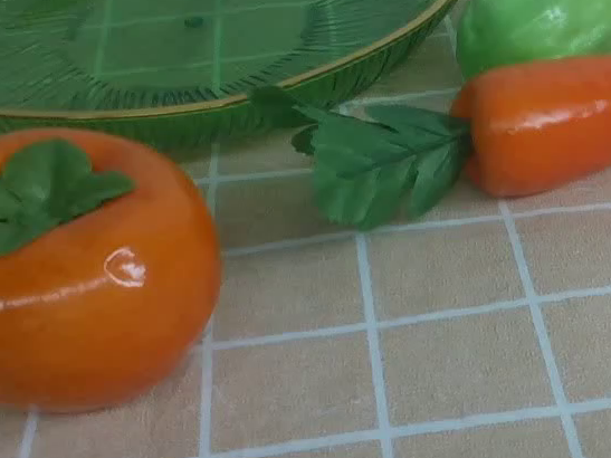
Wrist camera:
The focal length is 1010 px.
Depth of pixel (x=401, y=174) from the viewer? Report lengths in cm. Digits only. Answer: 30.5
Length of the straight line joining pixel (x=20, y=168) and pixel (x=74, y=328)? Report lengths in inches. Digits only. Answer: 2.1
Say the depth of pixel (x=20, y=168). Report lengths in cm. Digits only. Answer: 28.0
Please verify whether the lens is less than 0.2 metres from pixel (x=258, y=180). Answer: no
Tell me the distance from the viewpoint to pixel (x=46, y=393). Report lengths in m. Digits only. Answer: 0.264
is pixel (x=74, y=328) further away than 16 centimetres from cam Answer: yes
